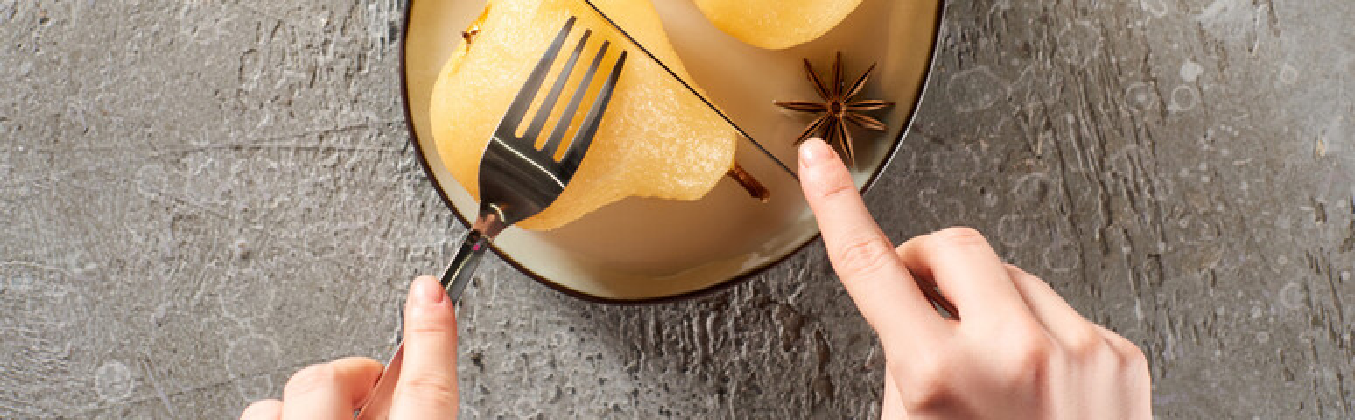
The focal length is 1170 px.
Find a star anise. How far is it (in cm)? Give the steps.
Location: (837, 109)
Edges: (774, 102), (883, 130)
Span in pixels = √((883 - 774)² + (130 - 102)²) = 113 px
Physical span ≈ 3.5 cm
Depth = focal length × physical span / span in pixels = 1170 × 3.5 / 113 = 36.2 cm
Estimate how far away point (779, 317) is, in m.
0.41
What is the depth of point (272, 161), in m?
0.41
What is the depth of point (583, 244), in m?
0.37
